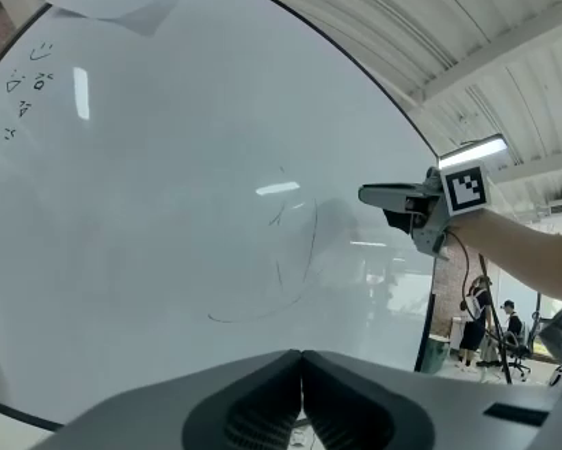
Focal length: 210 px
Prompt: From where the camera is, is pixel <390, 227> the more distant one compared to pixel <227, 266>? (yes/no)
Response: Yes.

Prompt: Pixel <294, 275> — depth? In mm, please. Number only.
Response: 348

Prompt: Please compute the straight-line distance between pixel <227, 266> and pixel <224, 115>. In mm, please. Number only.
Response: 232

